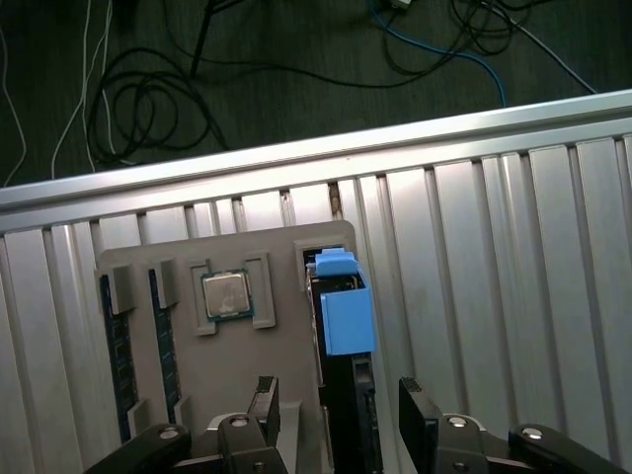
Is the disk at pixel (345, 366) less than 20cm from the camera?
yes
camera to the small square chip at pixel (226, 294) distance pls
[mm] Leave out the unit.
301
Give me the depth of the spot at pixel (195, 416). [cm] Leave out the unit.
31.5
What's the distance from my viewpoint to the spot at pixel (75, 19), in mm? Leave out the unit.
1165
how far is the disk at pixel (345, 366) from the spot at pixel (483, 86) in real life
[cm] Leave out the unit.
120.9
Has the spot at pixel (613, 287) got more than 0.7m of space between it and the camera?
no
